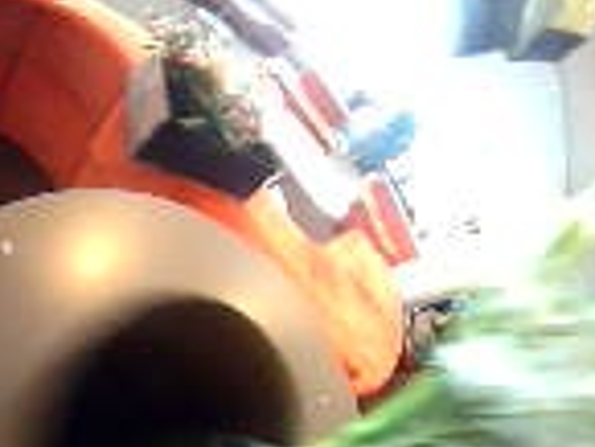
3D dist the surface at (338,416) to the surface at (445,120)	520 centimeters
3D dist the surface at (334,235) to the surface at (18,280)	316 centimeters
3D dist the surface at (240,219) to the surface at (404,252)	305 centimeters
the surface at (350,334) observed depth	110 centimeters
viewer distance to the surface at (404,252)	358 centimeters
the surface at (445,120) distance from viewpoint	480 centimeters
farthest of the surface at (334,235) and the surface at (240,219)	The surface at (334,235)
